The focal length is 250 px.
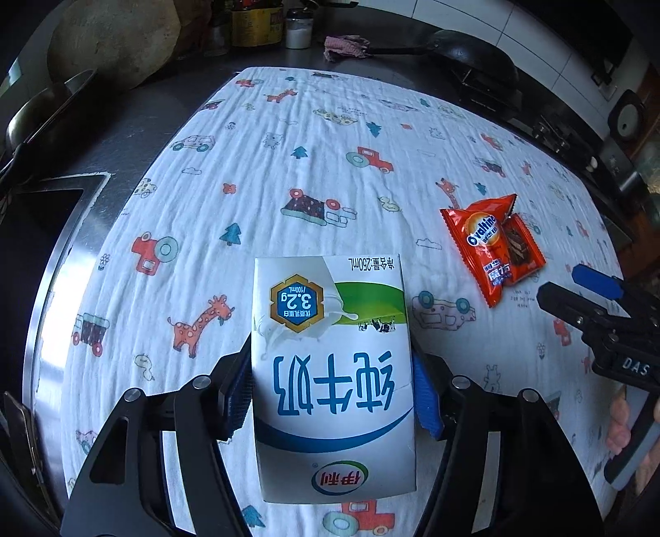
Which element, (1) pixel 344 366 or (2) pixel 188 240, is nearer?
(1) pixel 344 366

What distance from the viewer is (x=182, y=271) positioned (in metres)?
0.155

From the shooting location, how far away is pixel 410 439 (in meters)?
0.077

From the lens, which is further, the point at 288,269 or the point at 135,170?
the point at 135,170

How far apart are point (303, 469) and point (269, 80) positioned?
16.79 inches

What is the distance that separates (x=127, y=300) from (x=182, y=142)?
0.175 m

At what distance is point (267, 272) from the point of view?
0.102 metres

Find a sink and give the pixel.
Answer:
(29, 231)

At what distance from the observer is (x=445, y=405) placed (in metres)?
0.068

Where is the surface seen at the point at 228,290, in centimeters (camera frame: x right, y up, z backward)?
(-6.7, -1.5, -15.4)

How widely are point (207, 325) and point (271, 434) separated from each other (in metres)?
0.088

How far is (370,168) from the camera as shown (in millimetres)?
222

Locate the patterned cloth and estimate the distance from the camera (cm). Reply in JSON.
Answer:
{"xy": [289, 174], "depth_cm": 20.7}

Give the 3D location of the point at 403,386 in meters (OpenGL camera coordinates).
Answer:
(0.027, -0.045, -0.086)

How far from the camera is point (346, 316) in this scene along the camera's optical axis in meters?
0.097

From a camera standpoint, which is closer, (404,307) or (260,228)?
(404,307)

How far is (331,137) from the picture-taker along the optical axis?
238mm

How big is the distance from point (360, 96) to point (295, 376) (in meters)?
0.347

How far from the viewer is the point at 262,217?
0.599 feet
